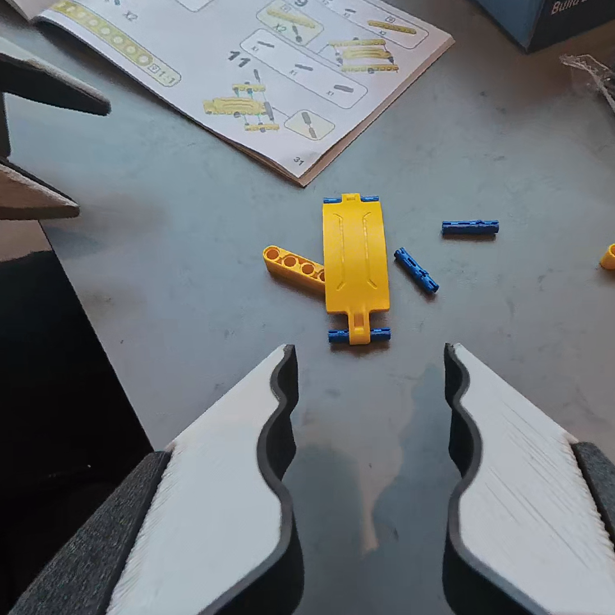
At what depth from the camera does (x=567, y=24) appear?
0.248 m

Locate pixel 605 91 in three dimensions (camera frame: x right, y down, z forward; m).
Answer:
(0.147, -0.103, 0.225)

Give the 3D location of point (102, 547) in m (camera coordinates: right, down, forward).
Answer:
(-0.032, 0.039, 0.071)

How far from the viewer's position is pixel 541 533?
0.064 metres

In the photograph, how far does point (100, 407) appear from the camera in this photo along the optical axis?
1.026 ft

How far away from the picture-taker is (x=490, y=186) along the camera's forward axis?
0.210 m

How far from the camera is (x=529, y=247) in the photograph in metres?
0.191

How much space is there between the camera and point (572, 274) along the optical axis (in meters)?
0.181

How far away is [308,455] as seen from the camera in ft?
0.510

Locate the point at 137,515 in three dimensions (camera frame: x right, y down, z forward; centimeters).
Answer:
(-2.8, 3.6, 7.7)

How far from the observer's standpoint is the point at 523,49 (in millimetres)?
255

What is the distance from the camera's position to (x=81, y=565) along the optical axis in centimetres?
6.9
